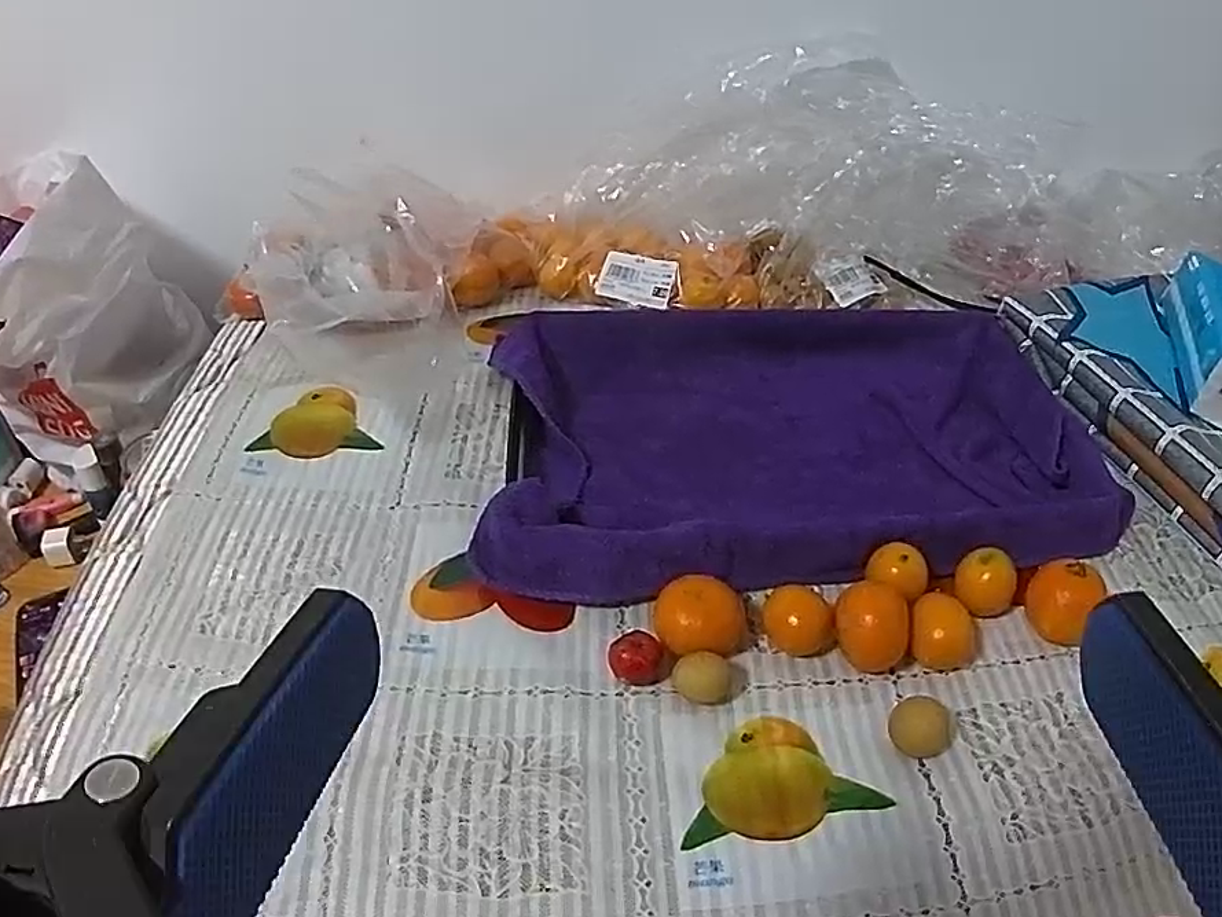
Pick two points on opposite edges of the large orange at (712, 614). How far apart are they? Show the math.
True span ≈ 4.1 cm
Edge pixels: (653, 616), (745, 614)
Apparent span = sqrt((745 - 653)^2 + (616 - 614)^2) = 92 px
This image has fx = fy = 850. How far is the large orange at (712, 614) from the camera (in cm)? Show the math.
Depth = focal length * true span / apparent span = 850 * 4.1 / 92 = 37.9 cm
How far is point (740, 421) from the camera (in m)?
0.520
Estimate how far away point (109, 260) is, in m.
0.521
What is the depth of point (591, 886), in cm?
26.9
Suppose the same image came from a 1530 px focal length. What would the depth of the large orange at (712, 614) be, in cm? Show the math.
Depth = focal length * true span / apparent span = 1530 * 4.1 / 92 = 68.2 cm
